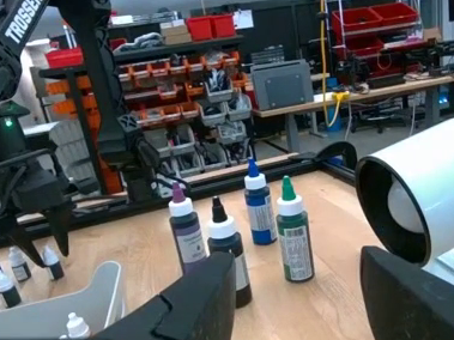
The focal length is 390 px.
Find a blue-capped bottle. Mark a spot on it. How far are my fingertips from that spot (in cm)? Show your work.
Where the fingertips would meet: pixel (299, 260), depth ~ 10.9 cm
Blue-capped bottle: pixel (258, 199), depth ~ 51.9 cm
Ahead = object depth - fingertip depth = 51.9 - 10.9 = 41.0 cm
Right of the fingertips ~ -1.5 cm
Down from the fingertips ~ -1.2 cm
Straight-line distance = sqrt(ahead**2 + right**2 + down**2) = sqrt(41.0**2 + (-1.5)**2 + (-1.2)**2) = 41.0 cm
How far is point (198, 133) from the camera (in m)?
2.52
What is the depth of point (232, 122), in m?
2.46
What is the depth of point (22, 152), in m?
0.47
